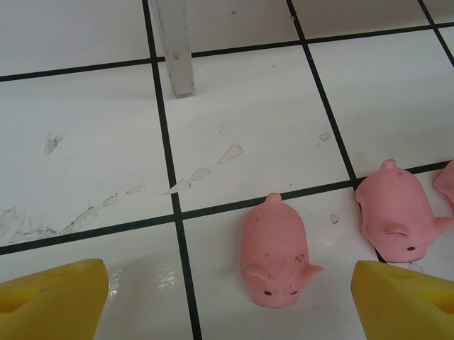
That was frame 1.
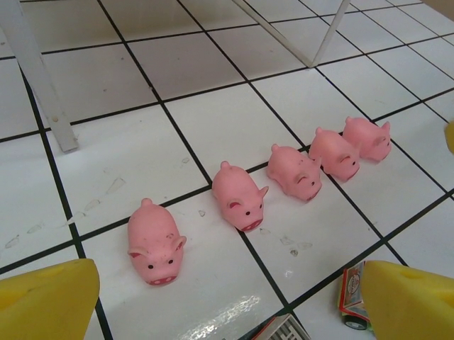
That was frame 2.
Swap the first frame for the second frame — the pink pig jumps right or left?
left

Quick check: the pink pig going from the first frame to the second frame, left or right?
left

